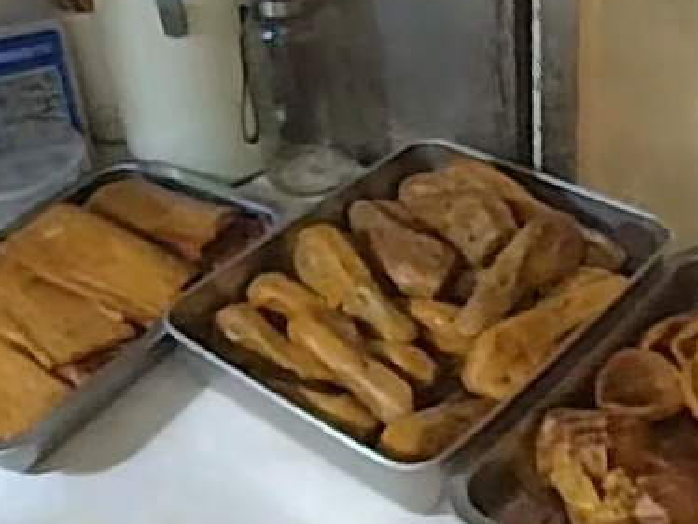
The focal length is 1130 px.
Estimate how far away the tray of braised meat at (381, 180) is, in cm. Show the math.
Opposite edges: (543, 173), (287, 435)
True size ≈ 26.0 cm
Size in the image = sqrt((543 - 287)^2 + (435 - 173)^2) = 366 px
Distance = focal length * true size / size in the image = 1130 * 26.0 / 366 = 80.3 cm
